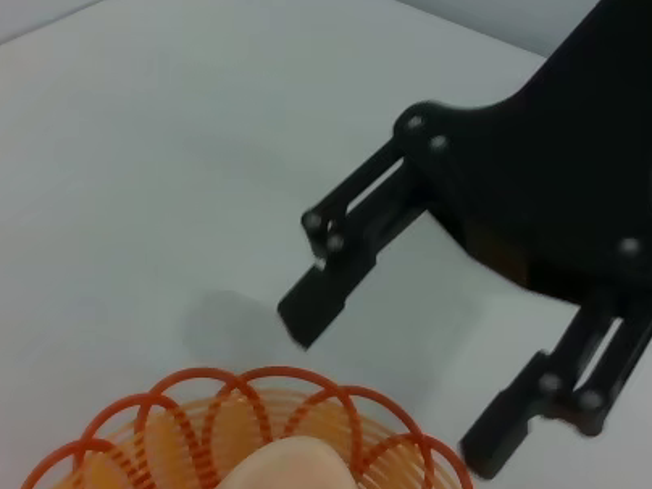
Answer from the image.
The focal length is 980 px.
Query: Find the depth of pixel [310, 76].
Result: 70.0 cm
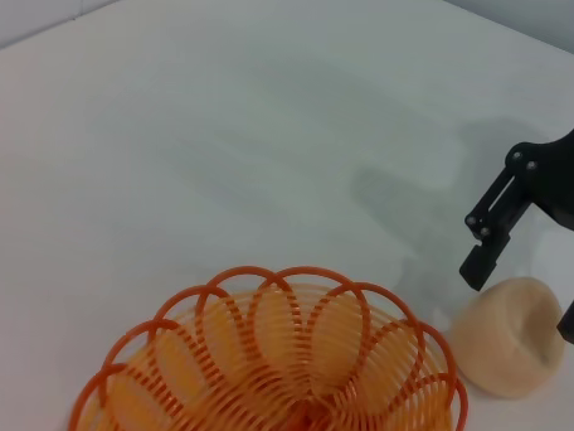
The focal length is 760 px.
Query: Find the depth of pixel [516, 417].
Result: 39.4 cm
